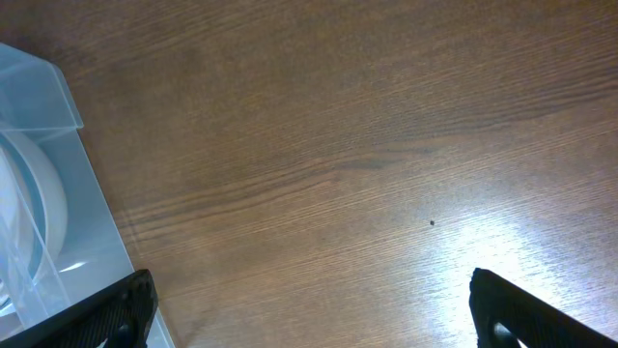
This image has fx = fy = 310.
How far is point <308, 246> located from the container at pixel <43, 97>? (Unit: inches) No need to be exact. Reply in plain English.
Roughly 12 inches.

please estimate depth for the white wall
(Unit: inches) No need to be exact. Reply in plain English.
I can't spot any white wall.

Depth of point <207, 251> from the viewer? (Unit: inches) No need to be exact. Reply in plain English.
Depth: 13 inches.

